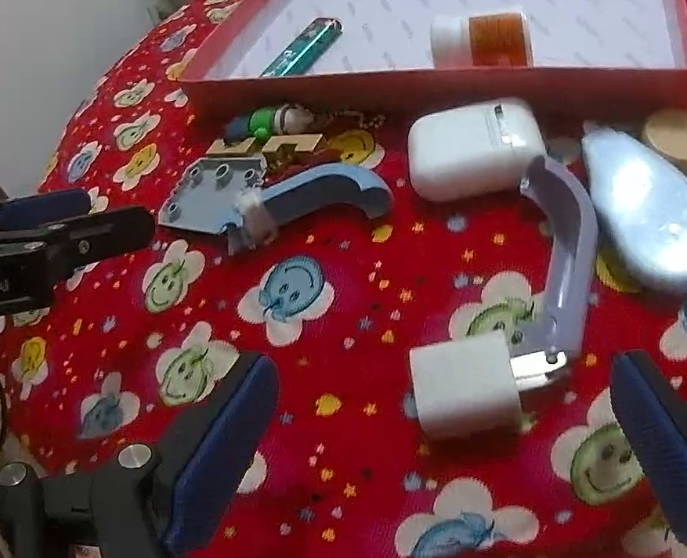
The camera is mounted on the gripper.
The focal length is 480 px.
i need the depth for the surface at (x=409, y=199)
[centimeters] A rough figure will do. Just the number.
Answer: 20
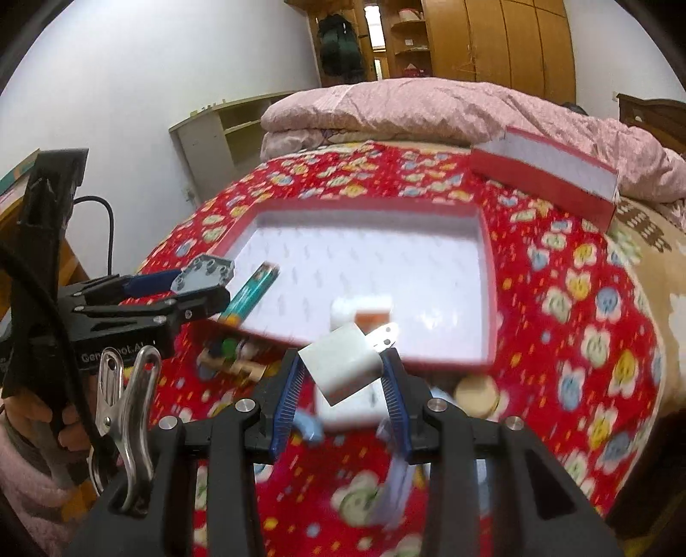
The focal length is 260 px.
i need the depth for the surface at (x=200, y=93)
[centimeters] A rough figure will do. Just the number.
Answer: 120
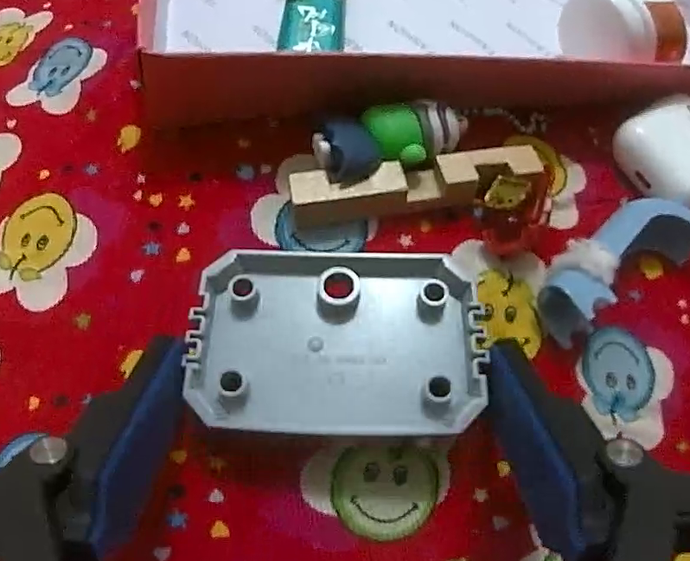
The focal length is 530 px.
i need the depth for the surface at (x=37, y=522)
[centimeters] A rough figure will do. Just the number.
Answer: 6
